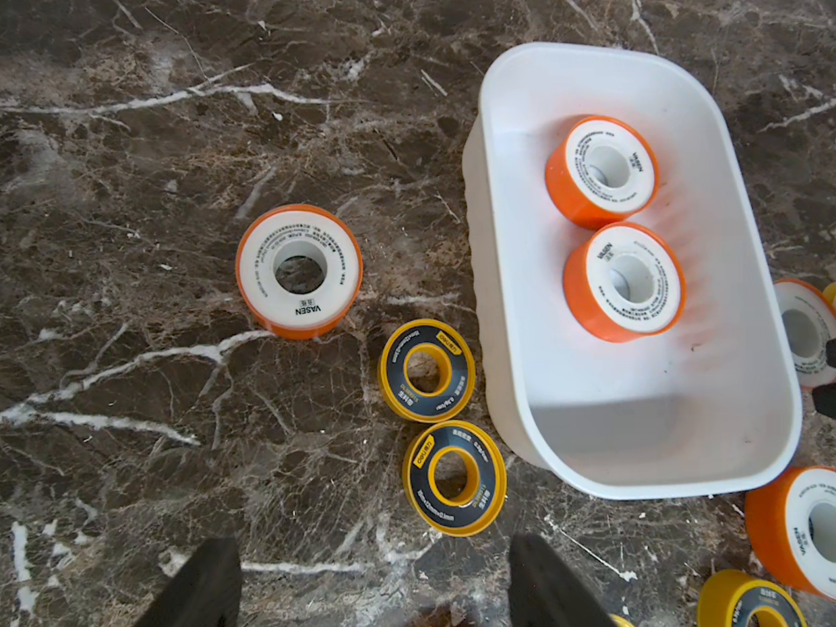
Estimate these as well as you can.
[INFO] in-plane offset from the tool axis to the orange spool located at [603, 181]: Right: 0.162 m, then up: 0.015 m.
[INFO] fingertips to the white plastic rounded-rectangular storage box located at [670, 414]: 0.278 m.
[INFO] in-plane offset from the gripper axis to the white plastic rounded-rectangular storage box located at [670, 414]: Right: 0.194 m, then down: 0.106 m.
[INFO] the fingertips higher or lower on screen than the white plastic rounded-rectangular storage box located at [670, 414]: Lower.
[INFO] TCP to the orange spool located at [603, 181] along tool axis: 0.255 m.
